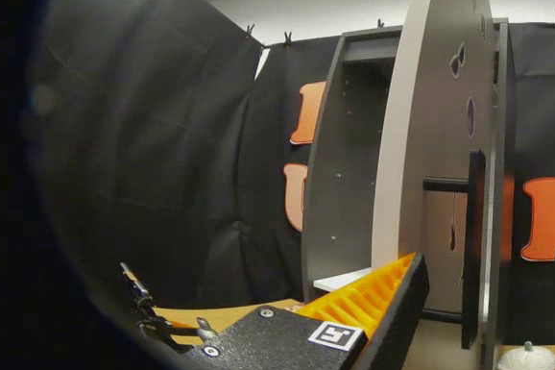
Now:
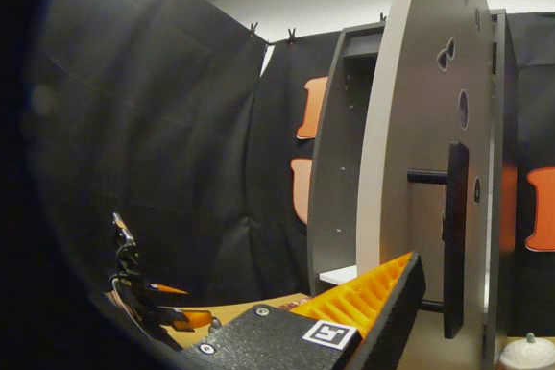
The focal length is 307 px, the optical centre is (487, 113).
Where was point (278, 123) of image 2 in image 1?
[272, 127]
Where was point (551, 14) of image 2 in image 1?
[549, 25]
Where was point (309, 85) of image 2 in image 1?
[305, 89]
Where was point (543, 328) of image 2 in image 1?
[541, 336]
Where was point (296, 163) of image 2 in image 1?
[289, 168]
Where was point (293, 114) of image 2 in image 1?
[287, 119]
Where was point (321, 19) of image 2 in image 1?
[319, 23]
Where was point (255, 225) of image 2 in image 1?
[246, 229]
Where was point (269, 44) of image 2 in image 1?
[264, 47]
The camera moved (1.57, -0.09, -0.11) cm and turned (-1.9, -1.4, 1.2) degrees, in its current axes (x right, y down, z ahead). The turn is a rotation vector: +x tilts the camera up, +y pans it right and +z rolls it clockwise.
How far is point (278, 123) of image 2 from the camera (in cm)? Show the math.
Same point in image 1: (272, 127)
Lens distortion: too large to triangulate
Depth by eye ≈ 120.4 cm
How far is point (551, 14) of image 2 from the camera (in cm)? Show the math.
Same point in image 1: (549, 25)
Lens distortion: too large to triangulate
Depth by eye ≈ 114.3 cm
